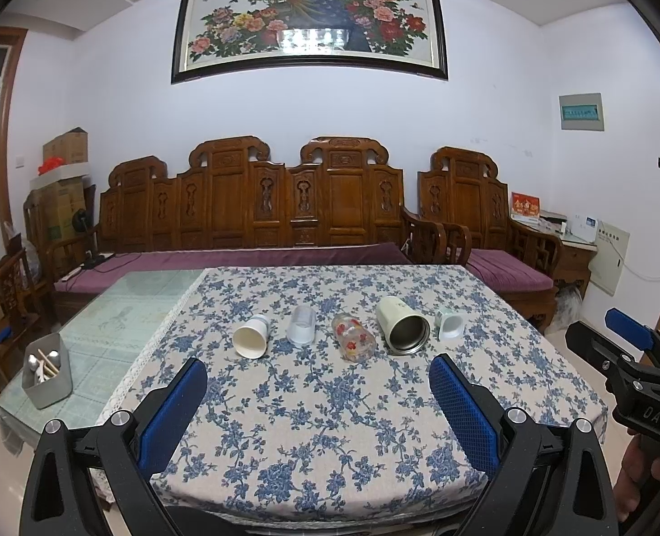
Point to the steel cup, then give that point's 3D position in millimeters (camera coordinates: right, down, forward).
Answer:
(403, 330), at (154, 130, 555)

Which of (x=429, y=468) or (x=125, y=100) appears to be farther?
(x=125, y=100)

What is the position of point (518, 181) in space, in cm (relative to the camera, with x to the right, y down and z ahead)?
(138.5, -64.8, 162.2)

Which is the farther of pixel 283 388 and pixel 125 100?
pixel 125 100

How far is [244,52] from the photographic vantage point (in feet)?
4.28

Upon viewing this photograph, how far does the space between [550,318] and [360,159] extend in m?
1.48

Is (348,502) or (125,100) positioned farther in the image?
(125,100)

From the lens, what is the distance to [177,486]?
239 millimetres

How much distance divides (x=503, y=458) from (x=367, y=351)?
50.0 centimetres

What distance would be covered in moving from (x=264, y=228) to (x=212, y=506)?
4.875 ft

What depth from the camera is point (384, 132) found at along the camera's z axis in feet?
5.07

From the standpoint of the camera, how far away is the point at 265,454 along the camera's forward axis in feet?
1.04

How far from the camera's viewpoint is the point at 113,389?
1.239 feet

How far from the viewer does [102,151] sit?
4.658 feet

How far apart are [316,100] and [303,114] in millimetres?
122

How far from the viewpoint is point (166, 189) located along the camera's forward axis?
5.001 feet

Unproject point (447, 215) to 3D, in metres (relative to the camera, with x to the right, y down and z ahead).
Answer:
(0.752, -0.340, 1.648)

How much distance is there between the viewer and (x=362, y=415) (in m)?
0.39
